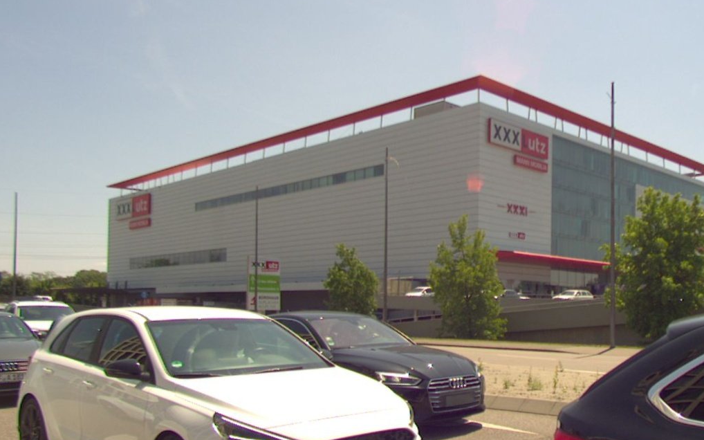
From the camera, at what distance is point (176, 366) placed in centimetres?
516

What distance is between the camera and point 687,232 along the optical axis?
105 ft

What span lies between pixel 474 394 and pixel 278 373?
332cm

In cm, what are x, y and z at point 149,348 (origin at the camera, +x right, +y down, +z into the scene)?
(-145, 92, 519)

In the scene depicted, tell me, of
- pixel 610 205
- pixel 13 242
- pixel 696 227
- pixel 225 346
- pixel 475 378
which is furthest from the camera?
pixel 13 242

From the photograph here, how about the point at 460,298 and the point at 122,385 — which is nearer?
the point at 122,385

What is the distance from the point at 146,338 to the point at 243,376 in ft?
2.83

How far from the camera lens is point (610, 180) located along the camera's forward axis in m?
29.7

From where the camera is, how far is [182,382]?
4.80 metres

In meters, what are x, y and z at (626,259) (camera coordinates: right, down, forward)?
(14.00, 1.85, 33.69)

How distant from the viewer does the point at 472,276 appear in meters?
41.1

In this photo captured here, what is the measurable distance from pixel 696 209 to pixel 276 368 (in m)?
31.9

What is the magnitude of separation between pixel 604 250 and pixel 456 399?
95.4 ft

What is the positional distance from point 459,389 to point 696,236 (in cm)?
2839

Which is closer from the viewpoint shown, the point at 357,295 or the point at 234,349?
the point at 234,349

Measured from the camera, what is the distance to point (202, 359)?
246 inches

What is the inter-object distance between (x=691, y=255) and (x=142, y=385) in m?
31.7

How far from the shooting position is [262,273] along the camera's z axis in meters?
57.5

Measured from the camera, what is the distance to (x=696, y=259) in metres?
30.6

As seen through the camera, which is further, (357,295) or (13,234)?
(13,234)

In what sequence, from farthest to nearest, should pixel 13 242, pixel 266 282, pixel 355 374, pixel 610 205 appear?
pixel 13 242, pixel 266 282, pixel 610 205, pixel 355 374

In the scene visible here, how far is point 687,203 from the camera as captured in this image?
1310 inches

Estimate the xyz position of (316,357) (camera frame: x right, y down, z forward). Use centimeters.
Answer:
(-30, 115, 596)
